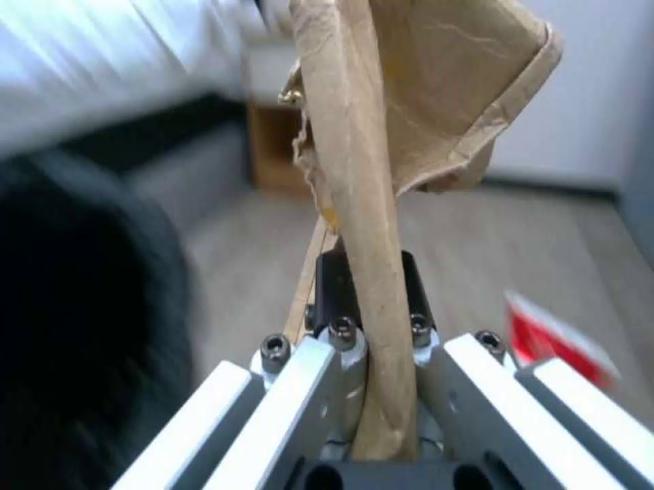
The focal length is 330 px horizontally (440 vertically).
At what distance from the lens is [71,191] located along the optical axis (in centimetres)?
25.9

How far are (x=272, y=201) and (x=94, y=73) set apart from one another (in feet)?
2.039

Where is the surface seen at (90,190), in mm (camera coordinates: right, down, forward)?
(-184, -33, 253)

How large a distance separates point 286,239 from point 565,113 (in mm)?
969

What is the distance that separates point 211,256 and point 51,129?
42.2cm

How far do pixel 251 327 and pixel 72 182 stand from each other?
0.509 m

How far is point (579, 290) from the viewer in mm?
791

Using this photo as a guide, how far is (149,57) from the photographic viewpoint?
32.23 inches

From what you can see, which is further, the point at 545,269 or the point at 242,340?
the point at 545,269

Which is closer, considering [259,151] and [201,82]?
[201,82]

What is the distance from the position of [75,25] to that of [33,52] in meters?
0.102

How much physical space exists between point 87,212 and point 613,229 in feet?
4.213

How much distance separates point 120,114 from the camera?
2.580 feet

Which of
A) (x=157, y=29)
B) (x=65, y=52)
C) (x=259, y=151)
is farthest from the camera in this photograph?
(x=259, y=151)

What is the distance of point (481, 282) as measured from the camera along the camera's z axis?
0.830 m

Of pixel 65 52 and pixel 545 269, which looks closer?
pixel 65 52

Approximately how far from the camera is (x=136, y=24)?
2.571 ft

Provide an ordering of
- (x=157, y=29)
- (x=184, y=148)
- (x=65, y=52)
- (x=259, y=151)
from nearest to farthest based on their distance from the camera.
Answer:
(x=65, y=52) < (x=157, y=29) < (x=184, y=148) < (x=259, y=151)

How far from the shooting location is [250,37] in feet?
3.550

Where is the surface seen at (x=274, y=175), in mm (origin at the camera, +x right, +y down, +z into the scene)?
(-205, -200, 1238)

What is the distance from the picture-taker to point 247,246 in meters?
0.995

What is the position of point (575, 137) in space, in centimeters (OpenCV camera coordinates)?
(82.5, -27.5, 110.6)

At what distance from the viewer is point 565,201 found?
1149mm
